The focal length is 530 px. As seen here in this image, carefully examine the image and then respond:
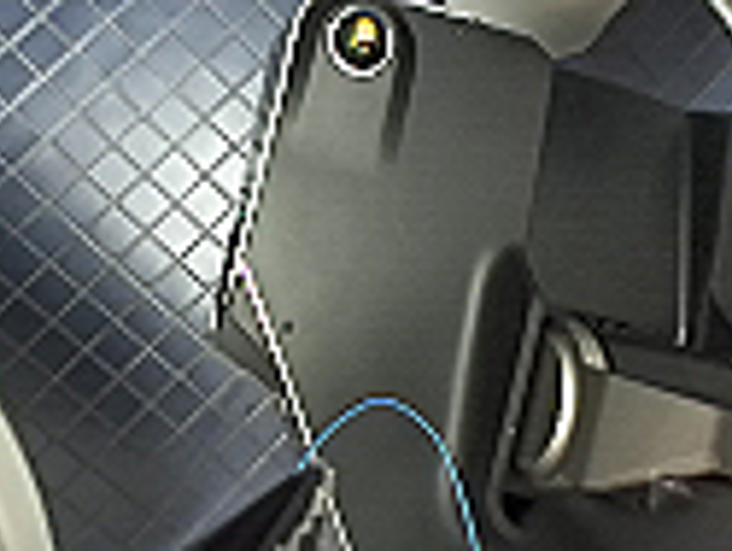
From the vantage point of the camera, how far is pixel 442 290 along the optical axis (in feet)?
1.40

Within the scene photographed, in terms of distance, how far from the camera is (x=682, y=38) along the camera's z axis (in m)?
0.79

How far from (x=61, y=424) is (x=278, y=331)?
417mm

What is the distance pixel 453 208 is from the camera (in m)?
0.44

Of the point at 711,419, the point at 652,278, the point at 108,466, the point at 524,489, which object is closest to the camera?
the point at 711,419

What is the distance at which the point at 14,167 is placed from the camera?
617 mm

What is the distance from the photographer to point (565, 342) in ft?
1.22

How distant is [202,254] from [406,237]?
0.33m

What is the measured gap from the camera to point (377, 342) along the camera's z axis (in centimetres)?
41.2

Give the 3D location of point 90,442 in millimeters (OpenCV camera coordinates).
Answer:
(-338, 206, 650)

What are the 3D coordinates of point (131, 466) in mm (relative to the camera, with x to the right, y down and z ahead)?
(-292, 238, 658)

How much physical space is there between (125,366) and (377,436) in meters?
0.39

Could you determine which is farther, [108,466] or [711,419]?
[108,466]

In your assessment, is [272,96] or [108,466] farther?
[108,466]

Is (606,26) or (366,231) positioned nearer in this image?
(366,231)

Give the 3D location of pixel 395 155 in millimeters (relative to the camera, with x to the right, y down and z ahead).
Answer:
(24, -99, 433)

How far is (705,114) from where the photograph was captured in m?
0.53

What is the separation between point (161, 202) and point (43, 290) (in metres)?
0.17

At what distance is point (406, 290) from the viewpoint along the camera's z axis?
1.385 ft

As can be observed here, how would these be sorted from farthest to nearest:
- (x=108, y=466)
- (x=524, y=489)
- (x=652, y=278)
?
(x=108, y=466) → (x=652, y=278) → (x=524, y=489)

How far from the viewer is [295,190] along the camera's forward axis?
0.41m

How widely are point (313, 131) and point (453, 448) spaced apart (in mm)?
274

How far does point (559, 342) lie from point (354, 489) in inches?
7.40
